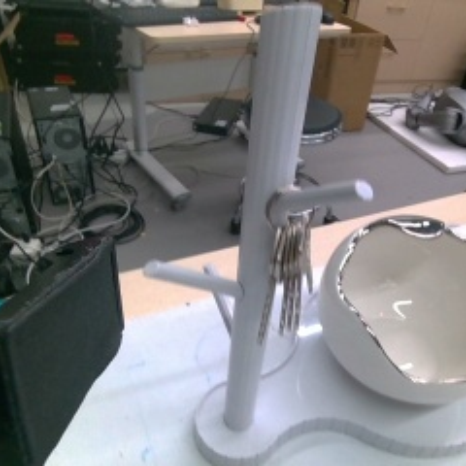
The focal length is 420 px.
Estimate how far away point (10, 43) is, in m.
2.230
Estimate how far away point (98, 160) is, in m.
1.809
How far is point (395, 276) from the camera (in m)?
0.348
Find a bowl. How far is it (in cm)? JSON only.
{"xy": [412, 284], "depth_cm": 34.9}
